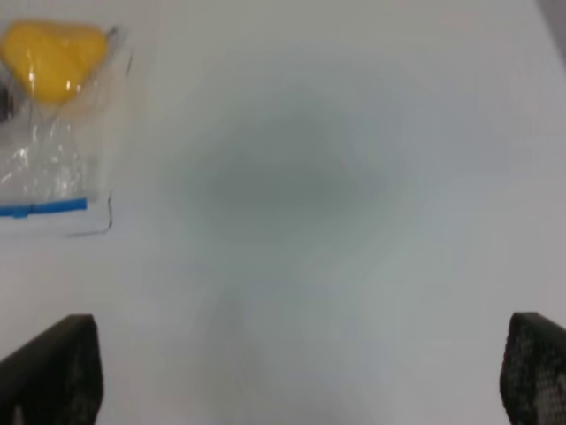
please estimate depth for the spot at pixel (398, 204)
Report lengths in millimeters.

427

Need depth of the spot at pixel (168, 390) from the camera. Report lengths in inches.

14.5

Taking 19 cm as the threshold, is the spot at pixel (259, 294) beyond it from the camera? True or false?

True.

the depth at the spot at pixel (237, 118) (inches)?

18.9

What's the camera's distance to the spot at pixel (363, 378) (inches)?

14.3

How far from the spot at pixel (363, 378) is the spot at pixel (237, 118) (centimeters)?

24.9

